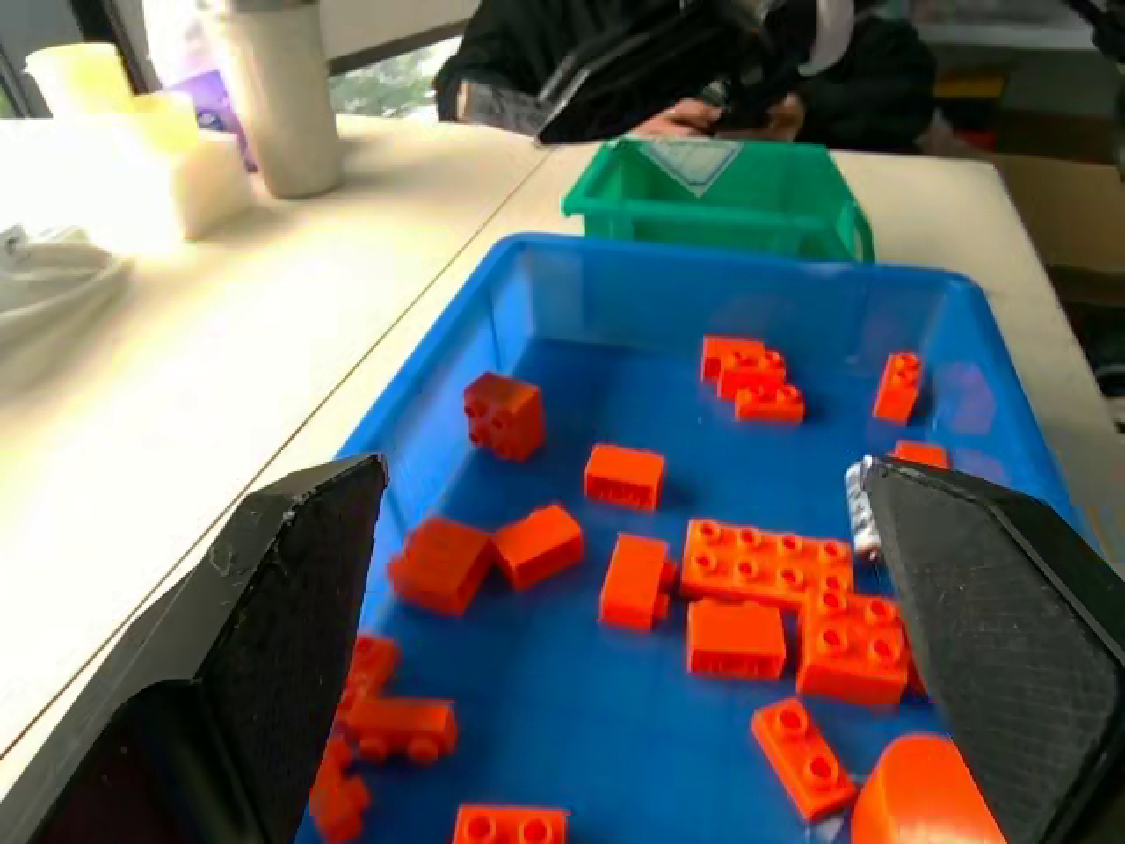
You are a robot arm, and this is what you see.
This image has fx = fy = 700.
(1) What depth does the camera see the orange brick @ x=735, y=640 at? [centimeters] A rough figure will do.
Solution: around 21 centimetres
(2) How much jaw opening does the orange brick @ x=735, y=640 require? [centimeters] A rough figure will do.
Solution: around 3 centimetres
